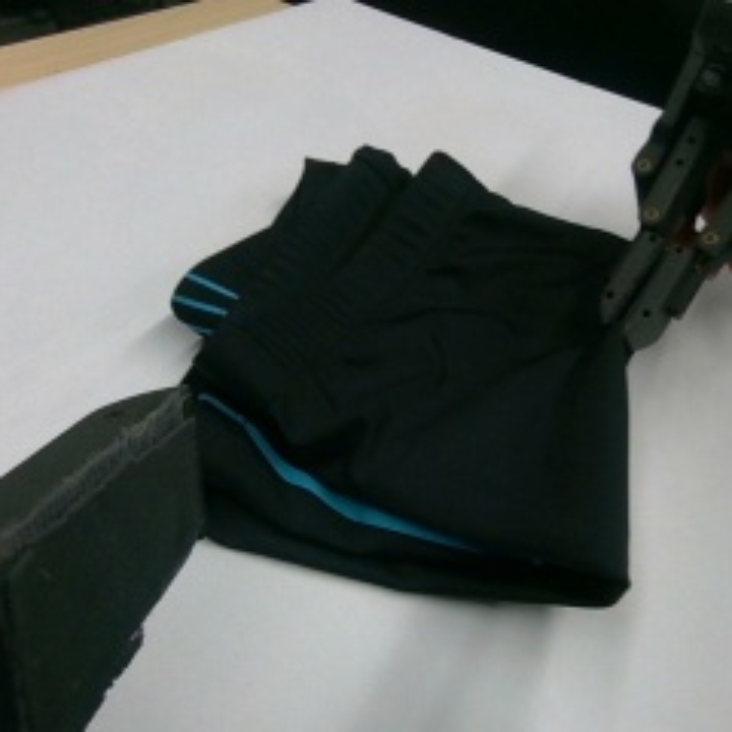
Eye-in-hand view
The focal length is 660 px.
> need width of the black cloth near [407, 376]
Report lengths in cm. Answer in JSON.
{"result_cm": 15.7}
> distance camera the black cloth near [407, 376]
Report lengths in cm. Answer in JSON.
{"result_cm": 25.4}
